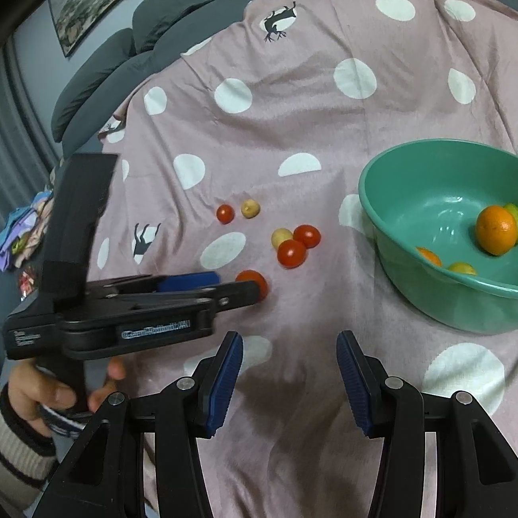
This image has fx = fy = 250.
Does a 10 millimeters opening suffice to grasp the red tomato @ (291, 252) across its width?

no

Please give distance of the red tomato @ (291, 252) from the green bowl @ (424, 193).

159 millimeters

Along the viewing direction, how far away is the green bowl @ (424, 193)?

229 millimeters

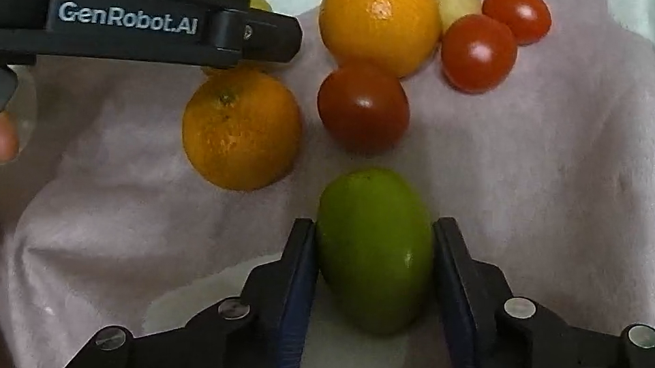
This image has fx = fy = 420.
Does a 40 millimeters opening suffice to grasp the green lime-like fruit @ (375, 240) across its width?

yes

Please give distance of the green lime-like fruit @ (375, 240) from the tomato @ (477, 46).

81 millimeters

Along the viewing direction, how far away is the tomato @ (477, 46)?

146 millimeters

